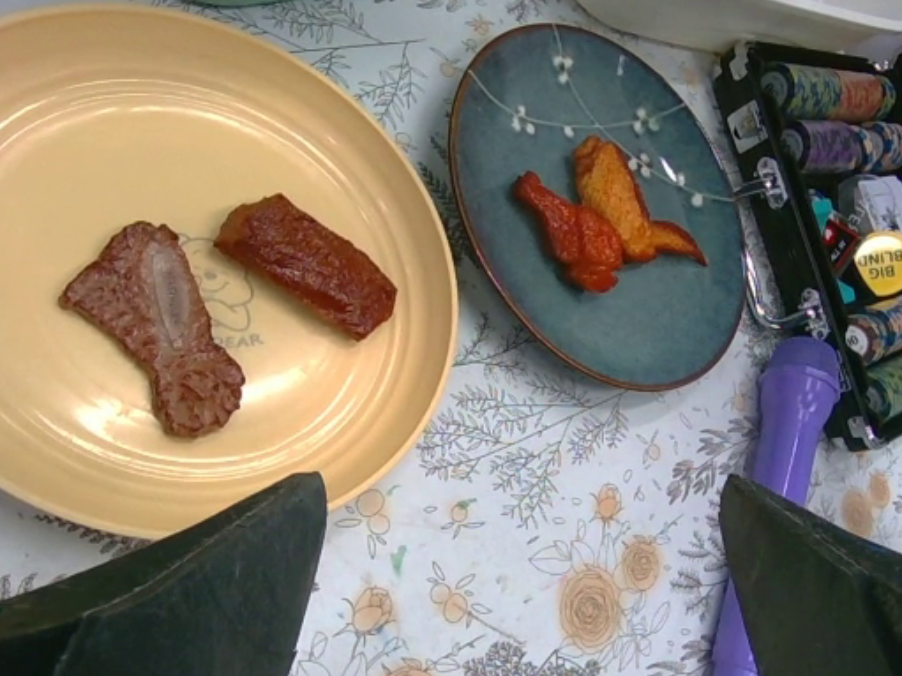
Input: If this photo were printed on thin paper and viewed from the front, which side would the purple tube be on, right or left?
Output: Right
Input: Sharing only one half of the picture, right or left, which half would mostly show the purple tube?
Output: Right
Input: Moving the yellow plate near [126, 112] away from the photo's centre by pushing: which side is the pusher on, right or left?
Output: Right
